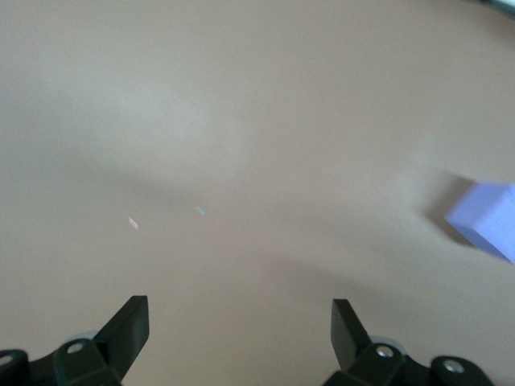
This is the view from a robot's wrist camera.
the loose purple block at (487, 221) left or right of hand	Right.
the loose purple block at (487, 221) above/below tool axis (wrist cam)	22 mm up.
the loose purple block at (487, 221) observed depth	322 mm.
